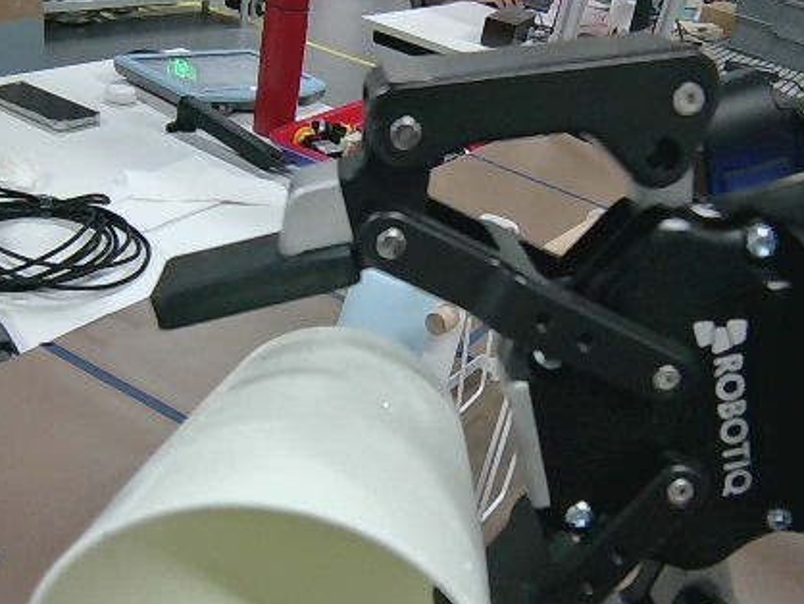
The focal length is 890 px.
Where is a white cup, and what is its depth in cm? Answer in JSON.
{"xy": [254, 579], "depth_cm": 19.2}
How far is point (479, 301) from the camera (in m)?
0.160
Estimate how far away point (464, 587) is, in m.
0.136
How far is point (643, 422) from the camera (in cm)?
17.5
